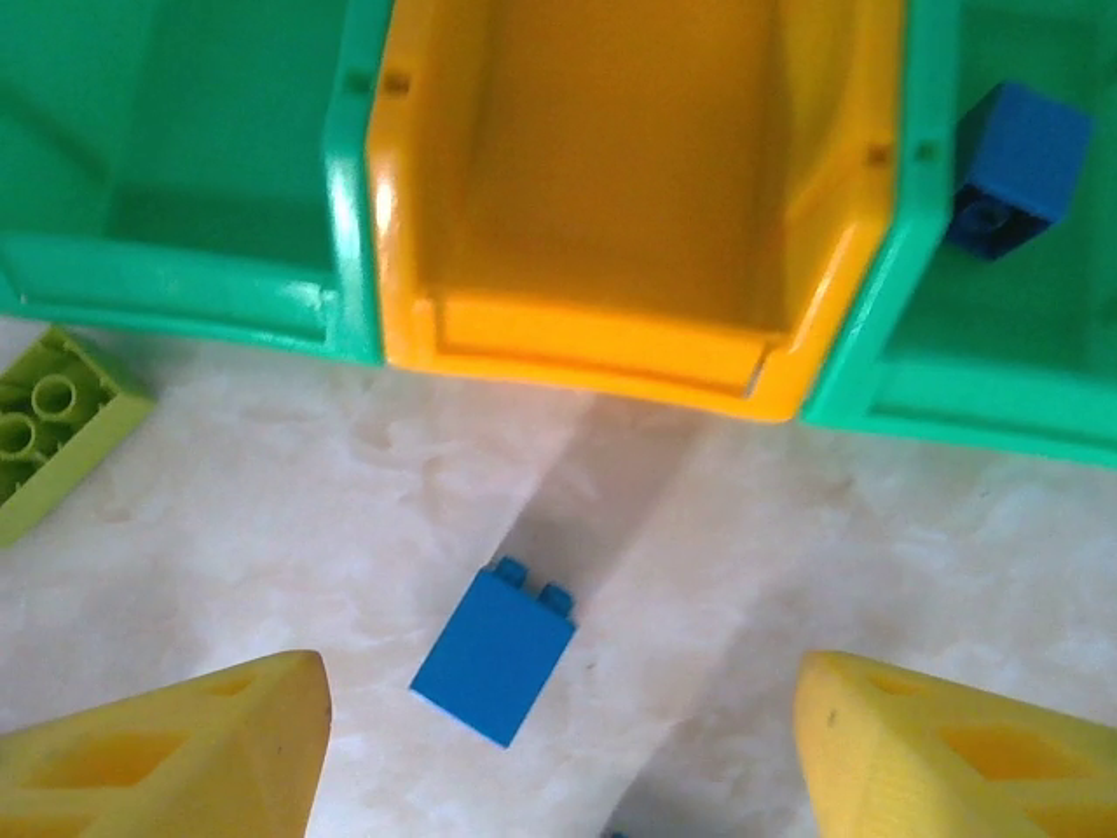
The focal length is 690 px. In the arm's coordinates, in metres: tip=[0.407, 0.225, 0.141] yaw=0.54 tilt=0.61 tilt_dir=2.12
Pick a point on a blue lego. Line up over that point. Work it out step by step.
Blue lego: pixel (494, 655)
Spot straight below the gripper: (561, 611)
Gap right in the image ≈ -0.019 m
Gap up in the image ≈ -0.012 m
Image right, in the arm's axes = (cos(yaw), sin(yaw)) = (cos(0.54), sin(0.54)) = (0.858, 0.514)
Image up, in the arm's axes = (-sin(yaw), cos(yaw)) = (-0.514, 0.858)
Move = gap right × image right + gap up × image up = -0.019 × (0.858, 0.514) + (-0.012) × (-0.514, 0.858) = (-0.010, -0.020) m
Goal = tip + move = (0.407, 0.225) + (-0.010, -0.020) = (0.397, 0.205) m
Distance to move = √((-0.010)² + (-0.020)²) = 0.022 m
Lined up already (within 0.02 m)? 0.022 ≥ 0.02, so no
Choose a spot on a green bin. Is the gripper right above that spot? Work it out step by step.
Green bin: pixel (184, 196)
Spot straight below the gripper: (561, 611)
Gap right in the image ≈ -0.129 m
Gap up in the image ≈ 0.135 m
Image right, in the arm's axes = (cos(yaw), sin(yaw)) = (cos(0.54), sin(0.54)) = (0.858, 0.514)
Image up, in the arm's axes = (-sin(yaw), cos(yaw)) = (-0.514, 0.858)
Move = gap right × image right + gap up × image up = -0.129 × (0.858, 0.514) + 0.135 × (-0.514, 0.858) = (-0.180, 0.050) m
Goal = tip + move = (0.407, 0.225) + (-0.180, 0.050) = (0.227, 0.275) m
Distance to move = √((-0.180)² + 0.050²) = 0.187 m
Lined up (within 0.02 m)? 0.187 ≥ 0.02, so no
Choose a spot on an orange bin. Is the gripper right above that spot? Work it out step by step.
Orange bin: pixel (634, 192)
Spot straight below the gripper: (561, 611)
Gap right in the image ≈ 0.024 m
Gap up in the image ≈ 0.136 m
Image right, in the arm's axes = (cos(yaw), sin(yaw)) = (cos(0.54), sin(0.54)) = (0.858, 0.514)
Image up, in the arm's axes = (-sin(yaw), cos(yaw)) = (-0.514, 0.858)
Move = gap right × image right + gap up × image up = 0.024 × (0.858, 0.514) + 0.136 × (-0.514, 0.858) = (-0.049, 0.129) m
Goal = tip + move = (0.407, 0.225) + (-0.049, 0.129) = (0.358, 0.354) m
Distance to move = √((-0.049)² + 0.129²) = 0.138 m
Lined up (within 0.02 m)? 0.138 ≥ 0.02, so no
